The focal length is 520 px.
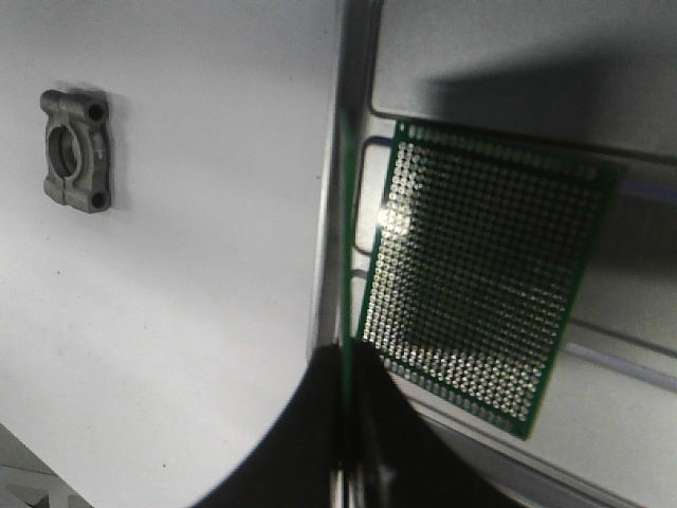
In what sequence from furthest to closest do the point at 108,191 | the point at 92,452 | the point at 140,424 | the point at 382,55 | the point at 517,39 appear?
the point at 92,452 → the point at 140,424 → the point at 108,191 → the point at 382,55 → the point at 517,39

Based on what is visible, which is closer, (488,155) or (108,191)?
(488,155)

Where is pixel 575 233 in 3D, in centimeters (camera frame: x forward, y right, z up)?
(13.0, 6.0, 0.2)

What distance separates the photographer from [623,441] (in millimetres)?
135

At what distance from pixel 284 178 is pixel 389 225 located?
0.047 meters

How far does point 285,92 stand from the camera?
0.178 m

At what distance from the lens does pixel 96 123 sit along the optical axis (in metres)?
0.232

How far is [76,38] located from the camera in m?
0.239

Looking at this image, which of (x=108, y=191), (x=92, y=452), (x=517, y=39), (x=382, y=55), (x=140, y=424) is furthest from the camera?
(x=92, y=452)

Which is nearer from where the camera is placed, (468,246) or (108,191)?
(468,246)

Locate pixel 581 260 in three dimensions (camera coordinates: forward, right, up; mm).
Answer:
(131, 61, -5)

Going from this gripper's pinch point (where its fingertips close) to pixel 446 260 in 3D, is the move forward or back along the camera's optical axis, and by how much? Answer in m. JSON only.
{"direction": "forward", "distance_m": 0.036}

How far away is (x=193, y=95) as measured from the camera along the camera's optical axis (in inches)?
8.01

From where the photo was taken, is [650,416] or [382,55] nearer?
[650,416]

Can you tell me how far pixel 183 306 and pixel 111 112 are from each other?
9.3 centimetres

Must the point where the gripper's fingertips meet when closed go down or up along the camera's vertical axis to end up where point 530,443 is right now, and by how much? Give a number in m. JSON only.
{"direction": "down", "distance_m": 0.026}

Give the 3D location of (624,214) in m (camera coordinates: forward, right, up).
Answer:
(0.124, 0.068, 0.006)

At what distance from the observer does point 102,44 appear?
0.230m

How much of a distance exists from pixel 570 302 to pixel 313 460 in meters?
0.090

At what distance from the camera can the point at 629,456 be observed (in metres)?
0.135

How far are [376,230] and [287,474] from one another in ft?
0.339

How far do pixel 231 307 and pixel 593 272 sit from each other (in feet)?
0.460

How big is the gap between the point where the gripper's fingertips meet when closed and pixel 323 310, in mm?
65

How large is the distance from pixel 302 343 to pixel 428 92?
0.340 feet

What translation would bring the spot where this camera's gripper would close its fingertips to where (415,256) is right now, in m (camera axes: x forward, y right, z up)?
(0.042, 0.021, 0.027)

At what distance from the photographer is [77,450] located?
13.16 inches

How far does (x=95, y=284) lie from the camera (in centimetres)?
27.6
